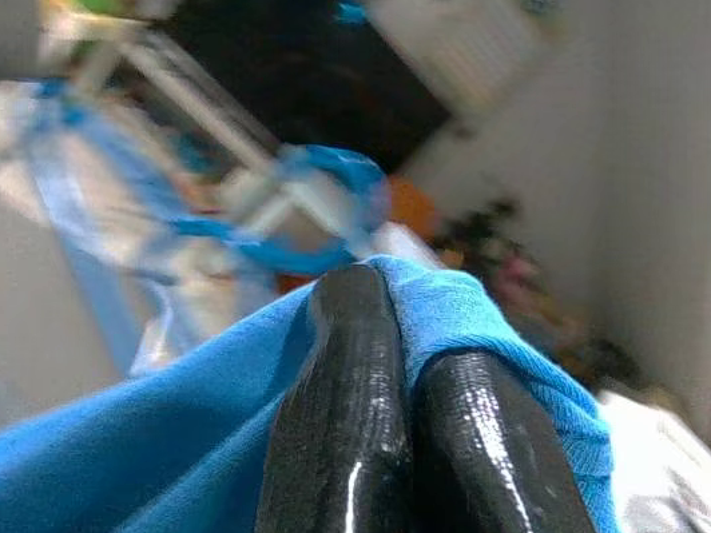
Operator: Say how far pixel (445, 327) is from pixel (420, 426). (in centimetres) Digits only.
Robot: 1.4
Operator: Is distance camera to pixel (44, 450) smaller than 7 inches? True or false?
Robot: true
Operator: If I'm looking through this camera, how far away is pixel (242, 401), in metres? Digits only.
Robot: 0.098
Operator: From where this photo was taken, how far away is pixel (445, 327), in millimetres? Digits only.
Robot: 70
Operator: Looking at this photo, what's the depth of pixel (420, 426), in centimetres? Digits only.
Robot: 6.3
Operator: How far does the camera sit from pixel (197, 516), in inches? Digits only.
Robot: 3.0
